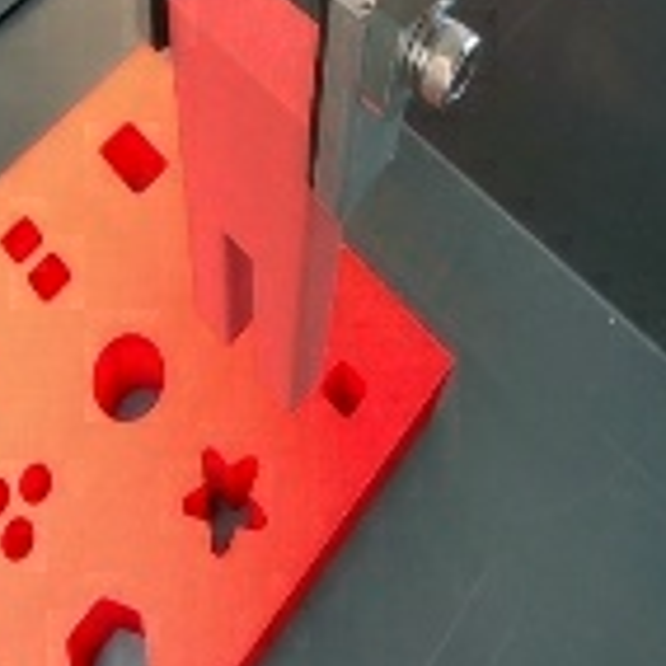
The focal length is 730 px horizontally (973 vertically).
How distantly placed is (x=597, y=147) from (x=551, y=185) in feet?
0.114

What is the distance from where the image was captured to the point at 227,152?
0.153 metres

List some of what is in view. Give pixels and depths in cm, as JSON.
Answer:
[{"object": "peg", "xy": [260, 199], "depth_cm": 15.4}, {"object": "grip", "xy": [279, 35], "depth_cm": 13.4}]

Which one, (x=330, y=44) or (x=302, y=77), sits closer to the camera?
(x=330, y=44)

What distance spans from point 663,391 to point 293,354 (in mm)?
311

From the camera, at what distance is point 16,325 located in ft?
1.154

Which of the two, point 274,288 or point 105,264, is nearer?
point 274,288

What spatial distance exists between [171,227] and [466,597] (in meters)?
0.203

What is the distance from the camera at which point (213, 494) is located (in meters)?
0.359

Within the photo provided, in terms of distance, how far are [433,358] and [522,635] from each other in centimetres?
10.8

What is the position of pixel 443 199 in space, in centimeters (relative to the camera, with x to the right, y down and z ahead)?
(6.7, -6.3, 46.2)

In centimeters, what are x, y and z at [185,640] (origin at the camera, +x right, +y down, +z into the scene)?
(-6.3, 9.7, 31.2)

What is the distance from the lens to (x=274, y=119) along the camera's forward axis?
0.134m

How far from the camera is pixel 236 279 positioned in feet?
0.637

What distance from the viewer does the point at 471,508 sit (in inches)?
15.66

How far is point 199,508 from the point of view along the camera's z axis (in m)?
0.344

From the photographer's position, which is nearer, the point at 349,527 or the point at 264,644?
the point at 264,644

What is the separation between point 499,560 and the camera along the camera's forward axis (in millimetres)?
390
